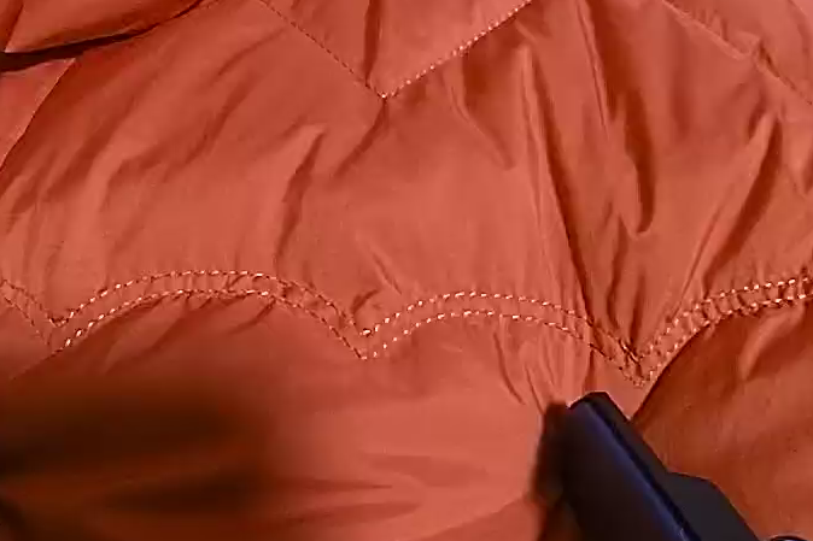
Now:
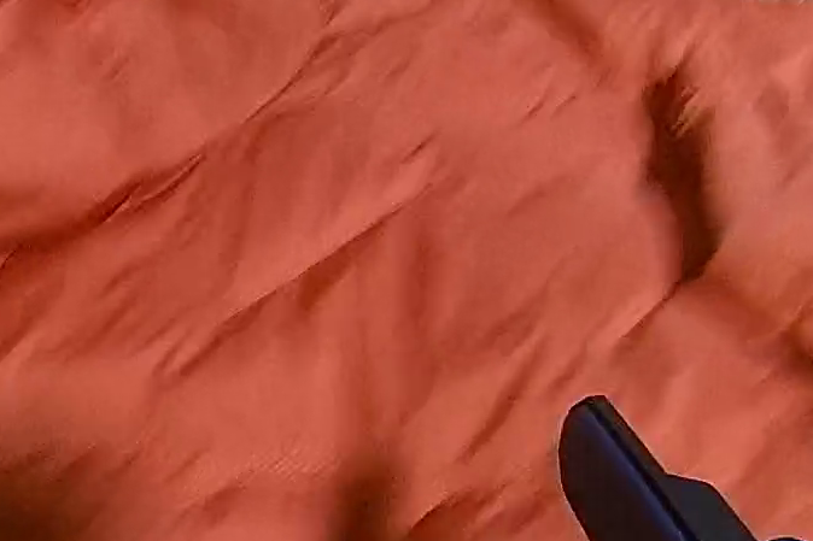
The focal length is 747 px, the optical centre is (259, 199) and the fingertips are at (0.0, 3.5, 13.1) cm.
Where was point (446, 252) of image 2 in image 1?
[634, 25]
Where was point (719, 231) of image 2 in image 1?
out of view
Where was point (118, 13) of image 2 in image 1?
out of view
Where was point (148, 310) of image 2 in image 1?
[271, 102]
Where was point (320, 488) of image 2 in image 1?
[544, 315]
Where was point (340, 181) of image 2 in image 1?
out of view
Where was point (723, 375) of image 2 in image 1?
out of view
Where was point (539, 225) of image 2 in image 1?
[728, 1]
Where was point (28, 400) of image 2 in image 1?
[120, 230]
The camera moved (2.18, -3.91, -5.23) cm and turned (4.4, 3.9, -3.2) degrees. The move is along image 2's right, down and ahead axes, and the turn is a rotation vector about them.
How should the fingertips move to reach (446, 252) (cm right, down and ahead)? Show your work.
Match in image 1: (634, 25)
Lens distortion: too large to triangulate
Depth by eye ≈ 20.0 cm
Right of the camera = (x - centre x) × depth / focal length = (446 - 259) × 20.0 / 747 = 5.0 cm
Down from the camera = (y - centre y) × depth / focal length = (252 - 199) × 20.0 / 747 = 1.4 cm
Offset = (right, down, depth) - fingertips = (5.0, 1.4, 20.0) - (0.0, 3.5, 13.1) = (5.0, -2.1, 6.9) cm
If I closed now, would that point be between the fingertips? no
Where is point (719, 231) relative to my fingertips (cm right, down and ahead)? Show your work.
Match in image 1: out of view, so can't triangulate
Depth by eye ≈ 21.8 cm
Right of the camera ≈ 15.6 cm
Down from the camera ≈ 1.1 cm
Offset = (right, down, depth) - fingertips = (15.6, 1.1, 21.8) - (0.0, 3.5, 13.1) = (15.6, -2.4, 8.7) cm
If I closed now, would that point be between the fingertips? no
